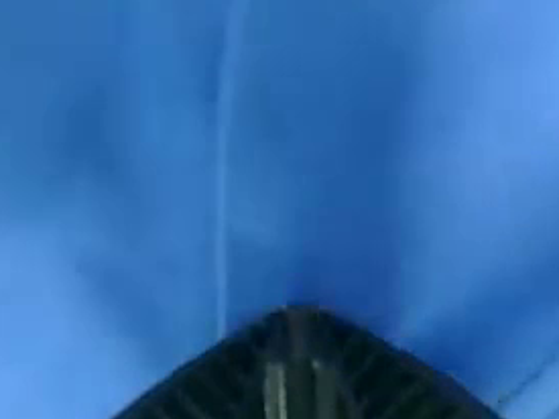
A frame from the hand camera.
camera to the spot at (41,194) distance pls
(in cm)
12.4 centimetres
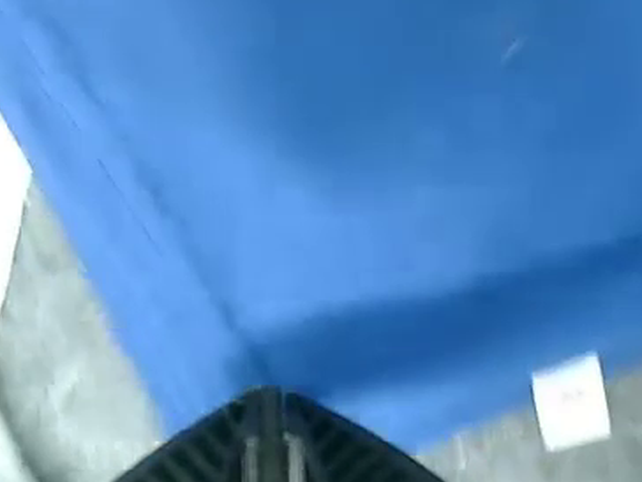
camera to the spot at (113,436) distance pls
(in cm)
19.0 centimetres
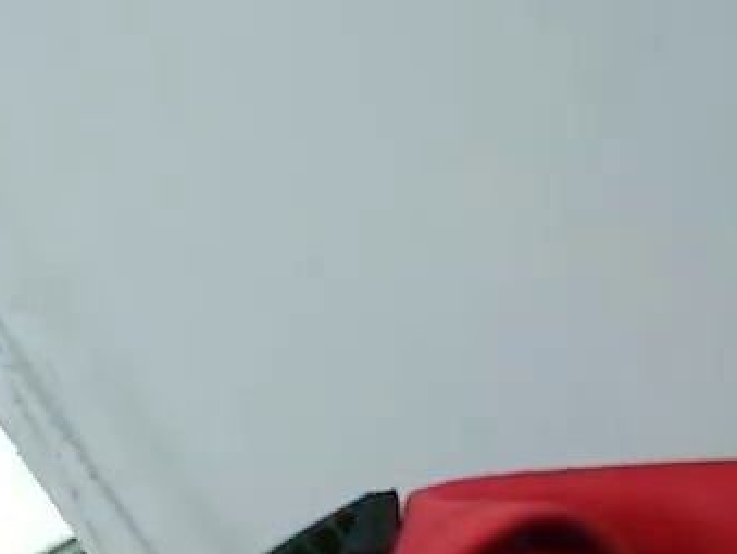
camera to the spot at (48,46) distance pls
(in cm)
59.4 centimetres
